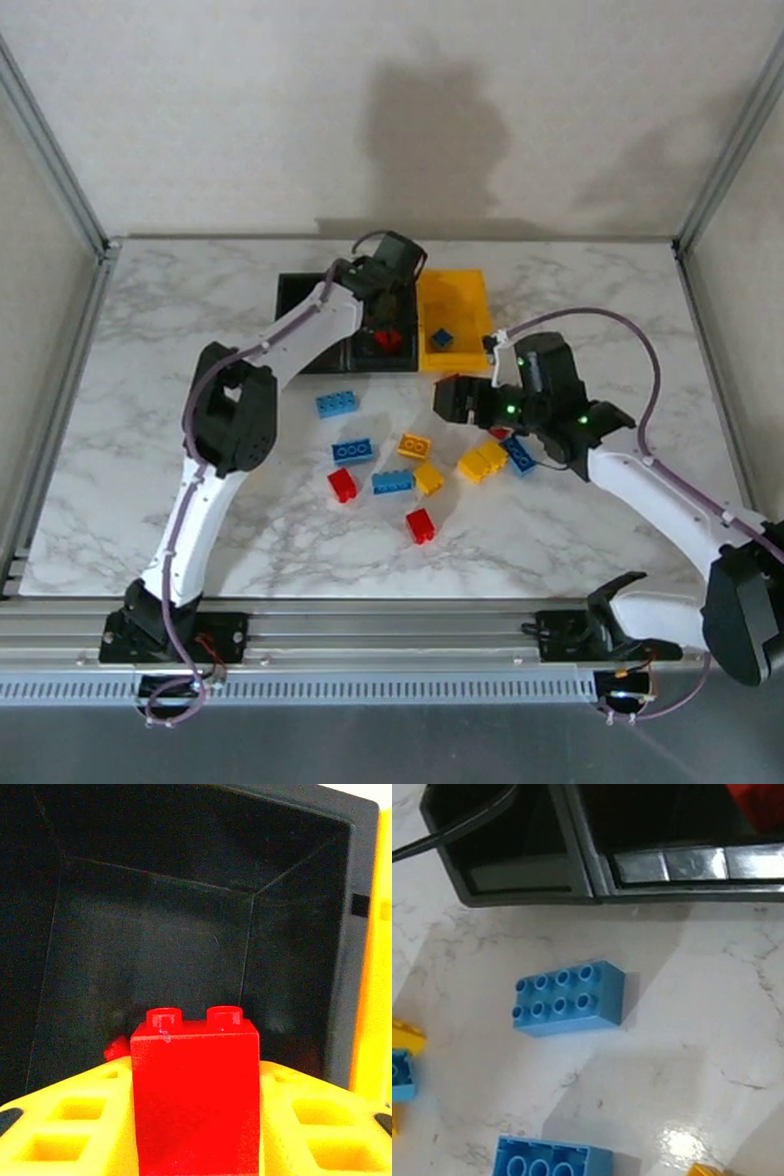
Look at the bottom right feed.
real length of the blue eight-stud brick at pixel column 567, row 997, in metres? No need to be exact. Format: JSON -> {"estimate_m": 0.07}
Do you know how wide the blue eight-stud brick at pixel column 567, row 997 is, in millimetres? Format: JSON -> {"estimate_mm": 34}
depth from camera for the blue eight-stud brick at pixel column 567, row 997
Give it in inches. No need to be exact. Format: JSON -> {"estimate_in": 12}
